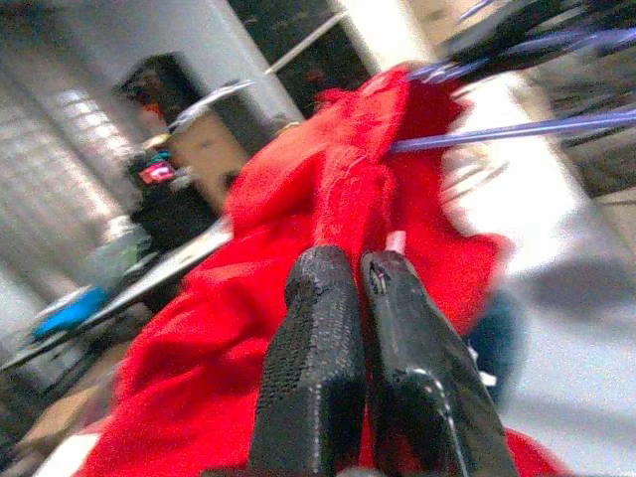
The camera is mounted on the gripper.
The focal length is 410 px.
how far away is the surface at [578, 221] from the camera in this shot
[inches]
The camera is 12.3 in from the surface at [578, 221].

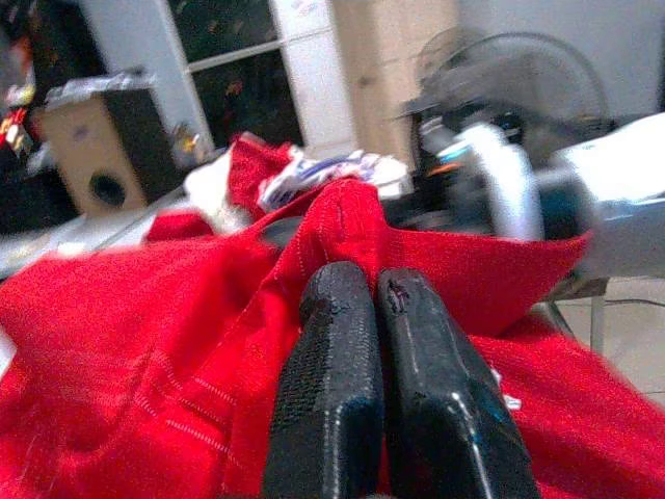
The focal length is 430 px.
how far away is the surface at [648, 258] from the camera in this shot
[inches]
The camera is 7.2 in from the surface at [648, 258].

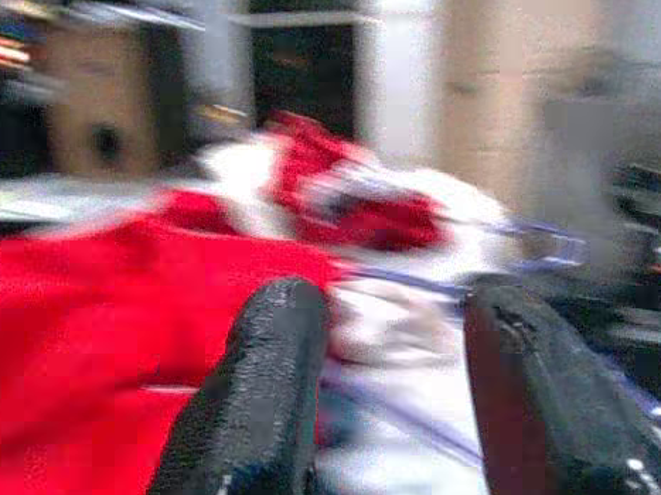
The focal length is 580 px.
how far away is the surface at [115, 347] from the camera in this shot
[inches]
The camera is 10.8 in from the surface at [115, 347].

